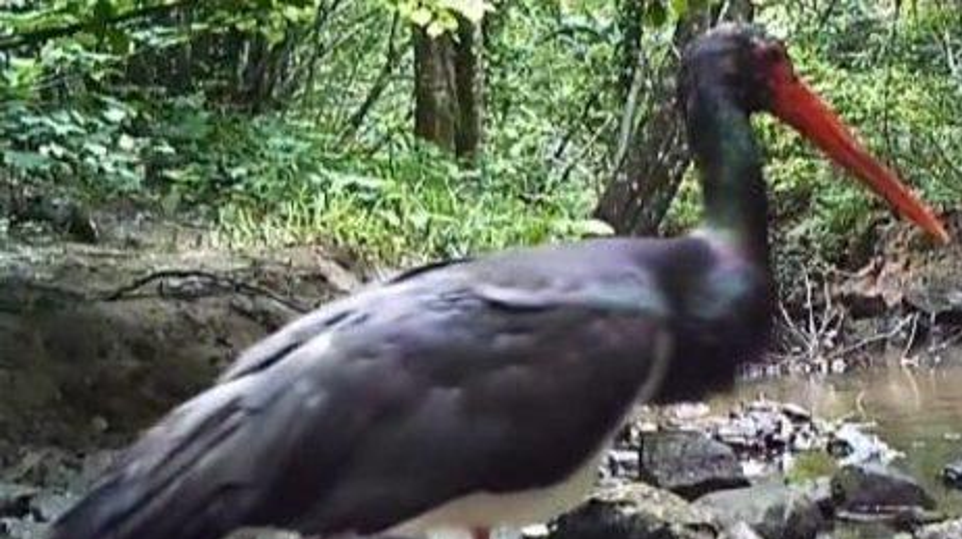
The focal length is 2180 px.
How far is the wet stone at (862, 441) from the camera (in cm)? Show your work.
Endpoints: (835, 451), (902, 452)
Real size ≈ 32.7 cm
Apparent size = √((902 - 835)² + (452 - 451)²) = 67 px
Distance from the camera = focal length · real size / apparent size = 2180 · 32.7 / 67 = 1064.0 cm
